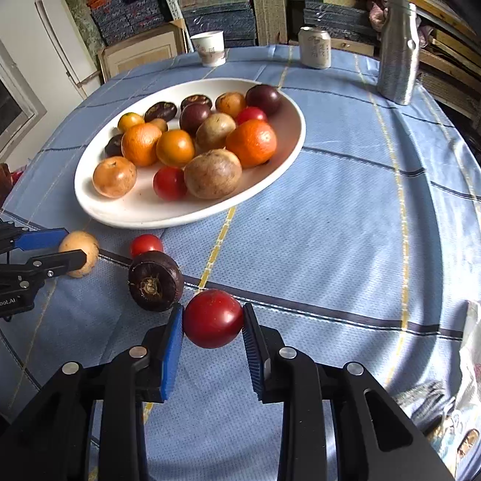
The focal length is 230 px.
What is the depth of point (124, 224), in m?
0.16
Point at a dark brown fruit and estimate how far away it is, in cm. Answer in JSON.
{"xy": [156, 281], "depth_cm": 15.0}
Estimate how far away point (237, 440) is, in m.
0.11
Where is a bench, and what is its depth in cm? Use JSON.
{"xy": [342, 229], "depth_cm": 16.1}
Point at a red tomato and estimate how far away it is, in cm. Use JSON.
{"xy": [213, 318], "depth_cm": 10.6}
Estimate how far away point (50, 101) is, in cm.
87.9
